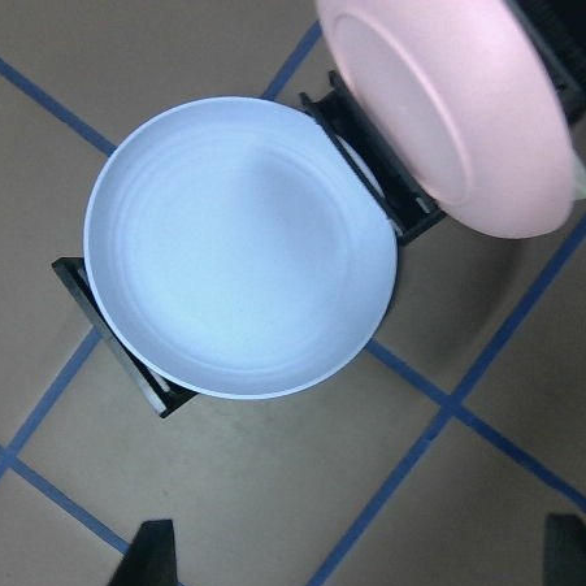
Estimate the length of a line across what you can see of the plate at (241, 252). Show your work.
Real size: about 18.8 cm
Edges: (139, 127), (328, 376)
Size in pixels = sqrt((328 - 139)^2 + (376 - 127)^2) = 313 px
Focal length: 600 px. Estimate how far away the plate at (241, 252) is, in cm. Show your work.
Distance = focal length * real size / size in pixels = 600 * 18.8 / 313 = 36.0 cm
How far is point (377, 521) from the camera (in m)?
0.41
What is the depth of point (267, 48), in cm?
39.0
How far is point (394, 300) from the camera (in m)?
0.40
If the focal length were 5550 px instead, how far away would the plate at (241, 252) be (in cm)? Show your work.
Distance = focal length * real size / size in pixels = 5550 * 18.8 / 313 = 333.4 cm
